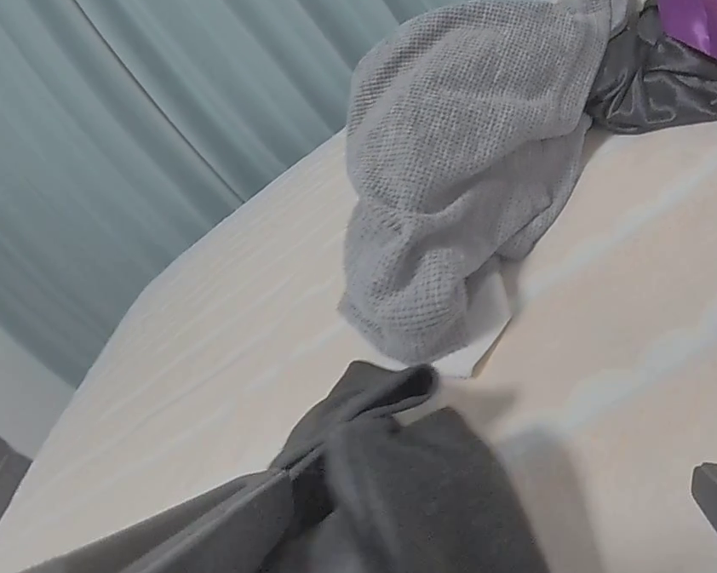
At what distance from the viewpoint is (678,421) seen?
0.109 metres

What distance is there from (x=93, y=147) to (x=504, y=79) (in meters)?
1.699

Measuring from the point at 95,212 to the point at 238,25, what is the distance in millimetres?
915

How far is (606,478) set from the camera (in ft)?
0.378

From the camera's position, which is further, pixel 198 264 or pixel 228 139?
pixel 228 139

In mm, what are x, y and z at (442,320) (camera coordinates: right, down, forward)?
(35, 15, 184)

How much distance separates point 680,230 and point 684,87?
10.7 centimetres

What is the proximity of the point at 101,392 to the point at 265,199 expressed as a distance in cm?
51.0

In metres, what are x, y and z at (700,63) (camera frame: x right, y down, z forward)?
(0.187, -0.129, 0.181)

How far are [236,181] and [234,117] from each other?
0.729ft

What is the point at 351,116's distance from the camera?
10.98 inches

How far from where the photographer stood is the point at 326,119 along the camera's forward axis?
137.5cm

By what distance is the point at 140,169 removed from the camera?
1.536 meters

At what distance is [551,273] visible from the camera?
0.198 metres

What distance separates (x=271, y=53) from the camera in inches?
50.09

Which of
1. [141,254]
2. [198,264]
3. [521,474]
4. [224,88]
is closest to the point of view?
[521,474]

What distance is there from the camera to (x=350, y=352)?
0.271 metres

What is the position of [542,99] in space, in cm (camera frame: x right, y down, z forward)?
(10.2, -10.8, 22.4)

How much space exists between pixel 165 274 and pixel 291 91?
2.176ft

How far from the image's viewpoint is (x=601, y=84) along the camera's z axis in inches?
9.00

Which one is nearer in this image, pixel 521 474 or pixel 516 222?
pixel 521 474

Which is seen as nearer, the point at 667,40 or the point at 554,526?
the point at 554,526

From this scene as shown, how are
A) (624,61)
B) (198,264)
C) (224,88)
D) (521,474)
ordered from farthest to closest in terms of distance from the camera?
(224,88) → (198,264) → (624,61) → (521,474)
